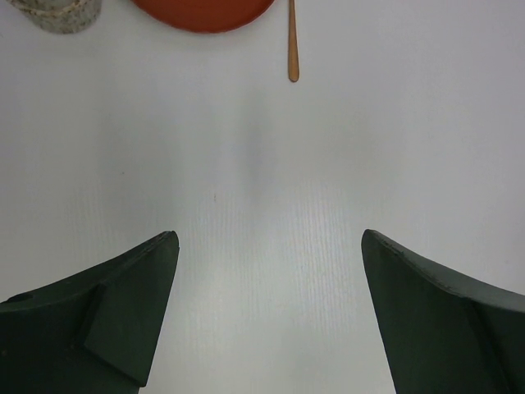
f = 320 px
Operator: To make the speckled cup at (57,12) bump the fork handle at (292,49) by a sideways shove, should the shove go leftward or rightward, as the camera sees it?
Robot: Rightward
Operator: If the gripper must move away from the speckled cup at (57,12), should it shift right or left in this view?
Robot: Right
